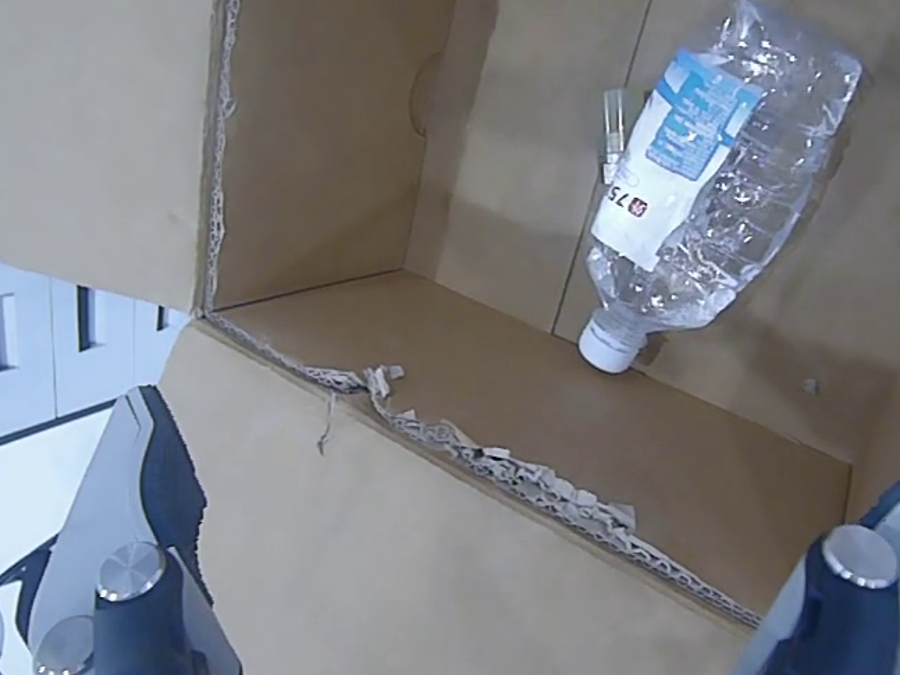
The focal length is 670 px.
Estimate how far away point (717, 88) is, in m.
0.281
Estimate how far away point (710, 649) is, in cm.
21.5
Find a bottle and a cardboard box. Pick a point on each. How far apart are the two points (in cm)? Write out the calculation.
Bottle: pixel (729, 144), depth ≈ 28.8 cm
Cardboard box: pixel (296, 17), depth ≈ 29.8 cm
Offset across the image ≈ 20.3 cm
Depth offset = 29.8 − 28.8 = 1.0 cm
Total distance = √(offset across the image² + depth offset²) = √(20.3² + 1.0²) = 20.3 cm
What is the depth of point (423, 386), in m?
0.302
